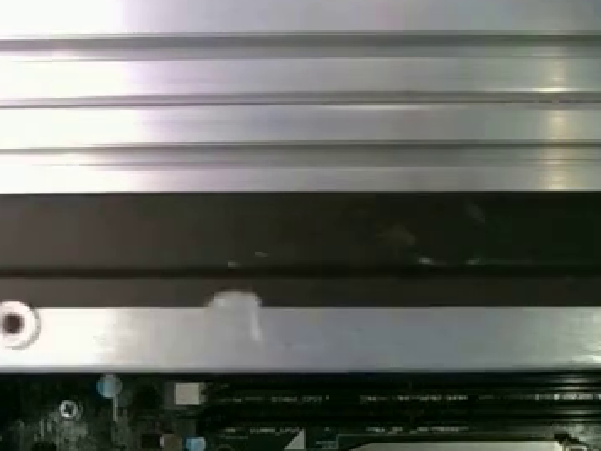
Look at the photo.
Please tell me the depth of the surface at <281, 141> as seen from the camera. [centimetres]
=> roughly 24.8 centimetres
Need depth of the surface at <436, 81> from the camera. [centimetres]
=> roughly 24.8 centimetres
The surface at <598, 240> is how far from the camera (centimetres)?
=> roughly 6.8 centimetres
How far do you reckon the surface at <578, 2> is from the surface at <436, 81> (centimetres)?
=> roughly 6.0 centimetres
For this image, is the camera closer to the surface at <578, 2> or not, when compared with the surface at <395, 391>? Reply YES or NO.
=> NO
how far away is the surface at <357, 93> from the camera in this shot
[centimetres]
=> roughly 24.8 centimetres
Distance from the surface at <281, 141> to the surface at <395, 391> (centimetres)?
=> roughly 9.9 centimetres
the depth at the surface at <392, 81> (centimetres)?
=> roughly 24.8 centimetres
